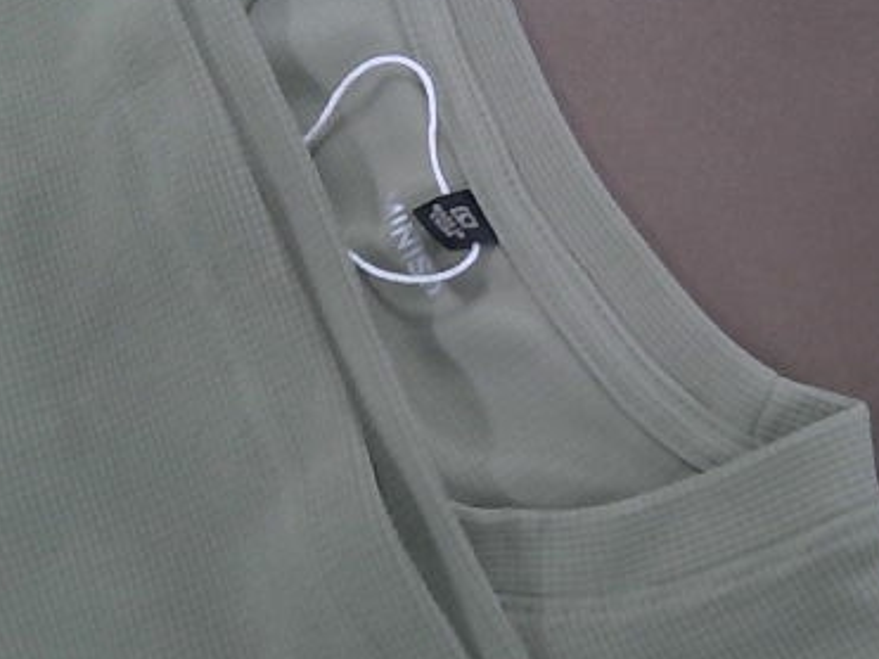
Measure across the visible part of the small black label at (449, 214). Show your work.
Real span ≈ 1.4 cm
Opposite edges: (438, 194), (468, 248)
Span in pixels = sqrt((468 - 438)^2 + (248 - 194)^2) = 62 px
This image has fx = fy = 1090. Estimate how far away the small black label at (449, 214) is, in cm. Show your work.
Depth = focal length * real span / span in pixels = 1090 * 1.4 / 62 = 24.6 cm
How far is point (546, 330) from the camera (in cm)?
23.6
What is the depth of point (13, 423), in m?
0.247
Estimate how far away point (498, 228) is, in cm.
24.0
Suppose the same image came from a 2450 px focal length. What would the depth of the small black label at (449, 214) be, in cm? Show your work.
Depth = focal length * real span / span in pixels = 2450 * 1.4 / 62 = 55.3 cm
